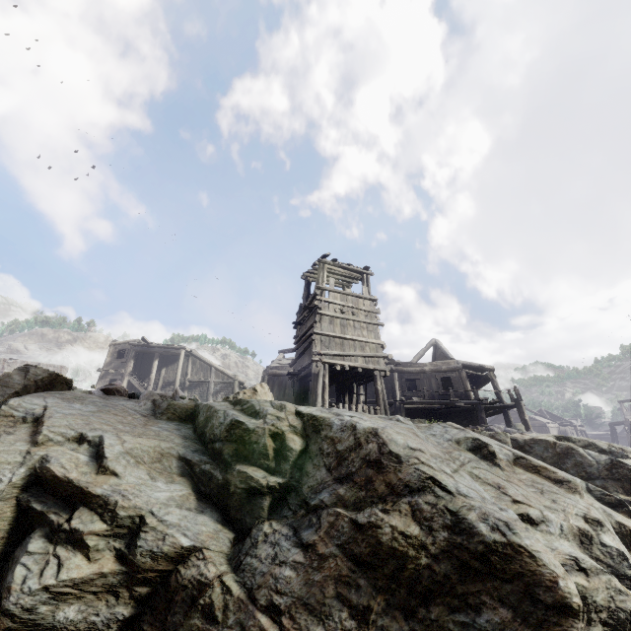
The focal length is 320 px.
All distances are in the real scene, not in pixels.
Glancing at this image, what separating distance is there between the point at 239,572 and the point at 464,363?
2189 centimetres

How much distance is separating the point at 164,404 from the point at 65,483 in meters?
2.13

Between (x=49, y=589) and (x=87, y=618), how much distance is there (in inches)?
21.1

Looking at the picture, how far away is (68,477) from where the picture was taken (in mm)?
4023

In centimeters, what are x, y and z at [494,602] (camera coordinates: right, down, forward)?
(177, 284, 312)

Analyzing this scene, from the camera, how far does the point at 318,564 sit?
3492 mm

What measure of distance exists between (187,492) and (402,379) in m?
19.9

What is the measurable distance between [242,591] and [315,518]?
1.08 meters

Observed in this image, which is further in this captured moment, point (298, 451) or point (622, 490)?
point (622, 490)

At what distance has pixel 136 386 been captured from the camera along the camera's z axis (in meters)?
28.5

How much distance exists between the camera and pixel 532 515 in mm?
4879

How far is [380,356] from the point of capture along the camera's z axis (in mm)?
14883

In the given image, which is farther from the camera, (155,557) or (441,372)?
(441,372)

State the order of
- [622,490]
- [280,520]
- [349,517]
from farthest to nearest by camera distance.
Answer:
[622,490] > [280,520] > [349,517]

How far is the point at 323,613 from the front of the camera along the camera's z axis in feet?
10.5

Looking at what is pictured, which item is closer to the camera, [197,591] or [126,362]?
[197,591]

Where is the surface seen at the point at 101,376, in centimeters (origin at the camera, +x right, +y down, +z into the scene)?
(-1948, 551, 2866)

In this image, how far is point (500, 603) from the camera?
3.11 m

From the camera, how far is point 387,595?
3244 mm

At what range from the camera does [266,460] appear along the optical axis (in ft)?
15.5

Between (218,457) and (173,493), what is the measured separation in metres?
0.84

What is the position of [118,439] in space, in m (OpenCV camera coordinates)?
(-2.95, 1.85, 4.73)

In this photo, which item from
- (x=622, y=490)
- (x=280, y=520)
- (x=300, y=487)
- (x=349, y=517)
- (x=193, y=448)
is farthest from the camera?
(x=622, y=490)
